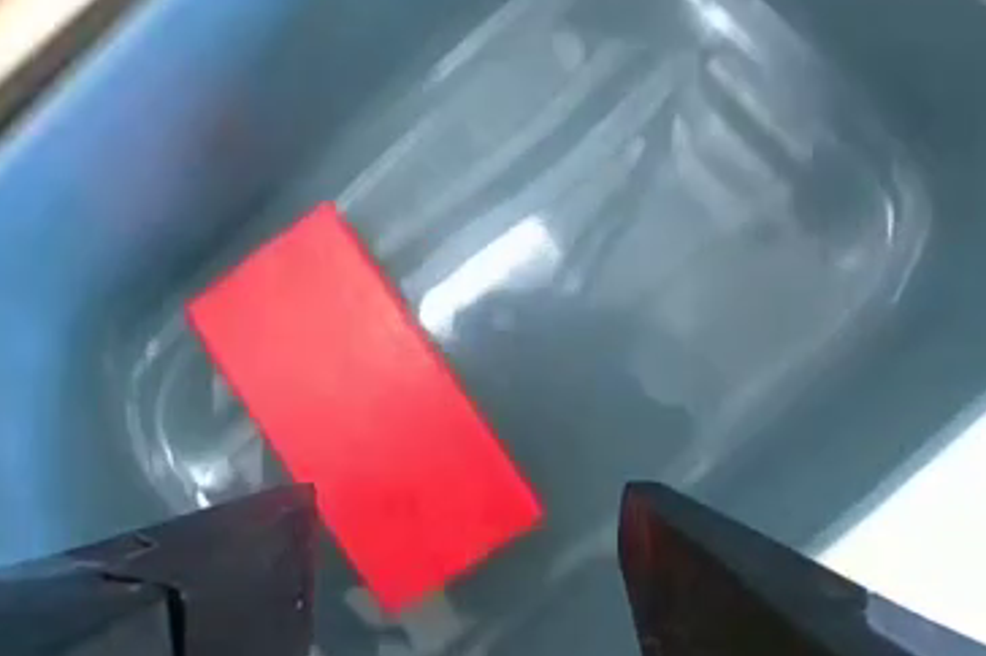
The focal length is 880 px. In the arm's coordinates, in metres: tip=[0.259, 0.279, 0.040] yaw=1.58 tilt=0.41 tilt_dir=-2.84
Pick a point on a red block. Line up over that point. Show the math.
Red block: at (367, 407)
Spot straight below the gripper: (474, 508)
Error right in the image ≈ -0.016 m
Error up in the image ≈ 0.015 m
Image right, in the arm's axes = (cos(yaw), sin(yaw)) = (cos(1.58), sin(1.58)) = (-0.009, 1.000)
Image up, in the arm's axes = (-sin(yaw), cos(yaw)) = (-1.000, -0.009)
Move = error right · image right + error up · image up = -0.016 · (-0.009, 1.000) + 0.015 · (-1.000, -0.009) = (-0.015, -0.016) m
Target = tip + move = (0.259, 0.279) + (-0.015, -0.016) = (0.244, 0.263) m
Length of the move = √((-0.015)² + (-0.016)²) = 0.022 m
Lined up before moving (within 0.02 m)? 0.022 ≥ 0.02, so no
